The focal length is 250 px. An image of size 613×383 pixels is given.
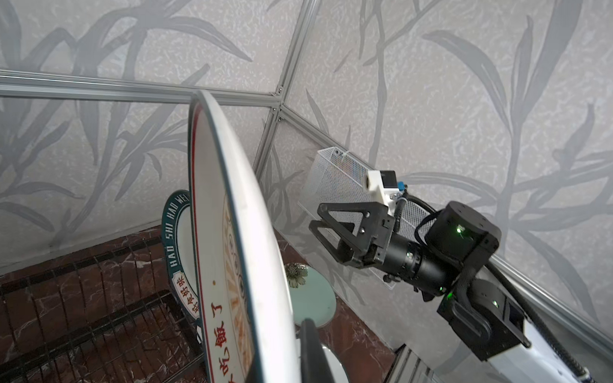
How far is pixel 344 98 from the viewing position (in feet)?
2.43

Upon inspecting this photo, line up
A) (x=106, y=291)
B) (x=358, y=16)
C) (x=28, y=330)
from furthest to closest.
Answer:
(x=358, y=16) > (x=106, y=291) > (x=28, y=330)

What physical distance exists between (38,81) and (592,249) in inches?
40.13

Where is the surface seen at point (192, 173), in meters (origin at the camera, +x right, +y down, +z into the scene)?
(-0.081, -0.012, 0.175)

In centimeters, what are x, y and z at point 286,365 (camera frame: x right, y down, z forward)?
(-0.5, 3.7, 5.7)

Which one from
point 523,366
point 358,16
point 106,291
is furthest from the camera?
point 358,16

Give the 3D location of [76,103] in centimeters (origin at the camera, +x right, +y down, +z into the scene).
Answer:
(-44.8, -16.1, 46.5)

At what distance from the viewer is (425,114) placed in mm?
627

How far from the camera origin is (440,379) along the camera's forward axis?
734mm

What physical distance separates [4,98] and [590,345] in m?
1.14

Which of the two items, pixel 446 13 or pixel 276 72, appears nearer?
pixel 446 13

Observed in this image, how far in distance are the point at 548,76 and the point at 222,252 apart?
0.65 m

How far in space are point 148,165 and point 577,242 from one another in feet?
3.19

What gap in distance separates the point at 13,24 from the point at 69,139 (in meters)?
0.20

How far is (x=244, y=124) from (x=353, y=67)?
374 mm

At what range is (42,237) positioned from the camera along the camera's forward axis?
548 millimetres

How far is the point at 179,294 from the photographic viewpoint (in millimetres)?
412

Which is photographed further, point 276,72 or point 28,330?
point 276,72

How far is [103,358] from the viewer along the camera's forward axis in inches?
18.27

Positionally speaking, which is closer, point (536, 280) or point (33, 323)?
point (33, 323)

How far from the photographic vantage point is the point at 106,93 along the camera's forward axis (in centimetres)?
45.9

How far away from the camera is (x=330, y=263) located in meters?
0.89

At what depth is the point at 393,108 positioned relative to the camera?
66.7 centimetres
